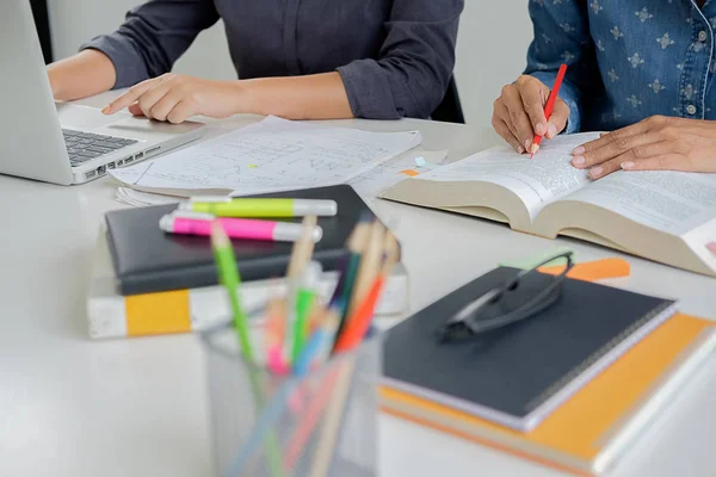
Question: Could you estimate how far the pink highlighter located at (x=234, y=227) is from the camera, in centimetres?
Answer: 114.0 centimetres

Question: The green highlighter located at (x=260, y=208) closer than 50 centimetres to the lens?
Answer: nope

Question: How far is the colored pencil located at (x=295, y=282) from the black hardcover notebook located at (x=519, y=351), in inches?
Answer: 10.1 inches

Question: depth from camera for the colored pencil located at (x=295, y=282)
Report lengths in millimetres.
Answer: 808 millimetres

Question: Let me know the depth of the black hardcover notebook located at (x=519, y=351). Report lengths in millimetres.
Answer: 1003 millimetres

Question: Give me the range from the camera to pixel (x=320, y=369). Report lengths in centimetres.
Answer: 79.3 centimetres

